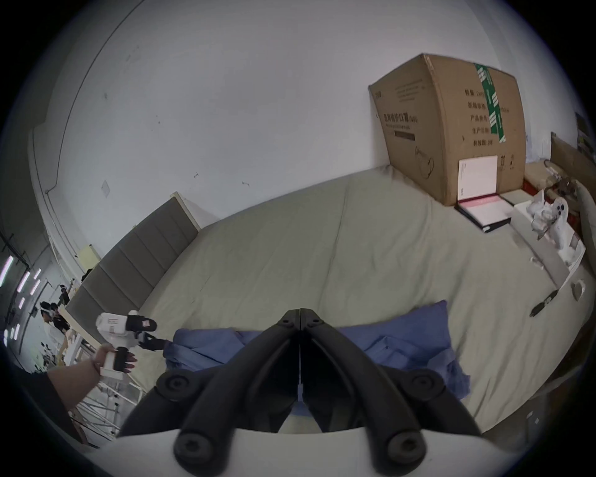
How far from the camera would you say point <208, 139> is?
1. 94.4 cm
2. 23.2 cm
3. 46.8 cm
1
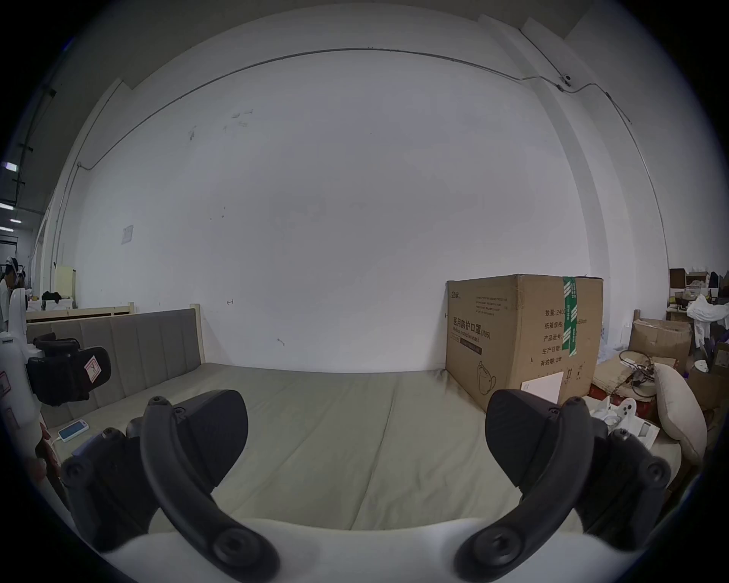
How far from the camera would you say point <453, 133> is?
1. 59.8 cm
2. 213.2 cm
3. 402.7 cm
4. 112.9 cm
4
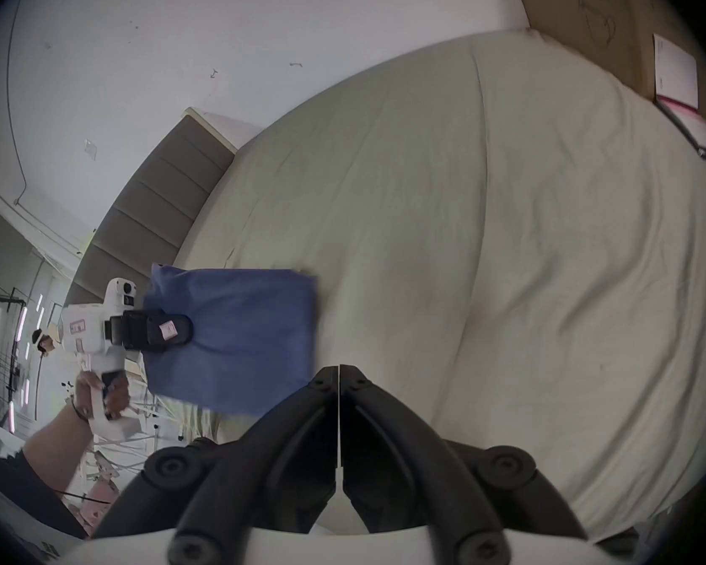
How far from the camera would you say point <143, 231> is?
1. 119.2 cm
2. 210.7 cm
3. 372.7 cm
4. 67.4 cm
4
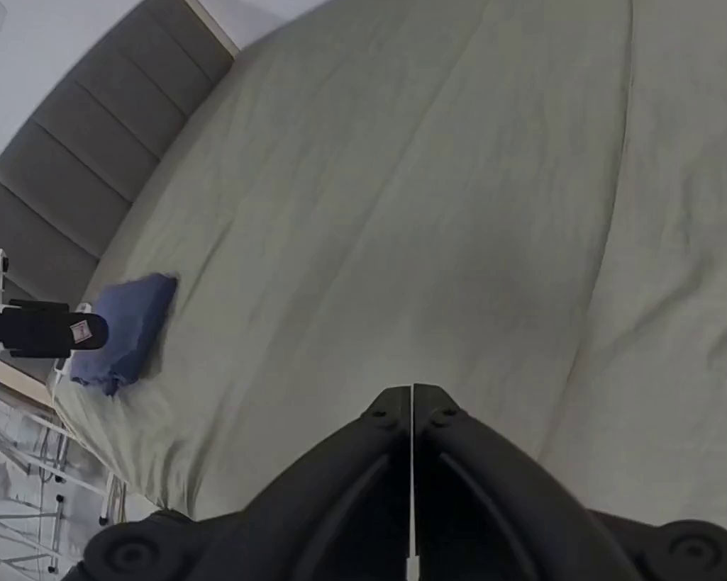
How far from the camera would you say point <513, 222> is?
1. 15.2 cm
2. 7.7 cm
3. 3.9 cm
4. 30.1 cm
4
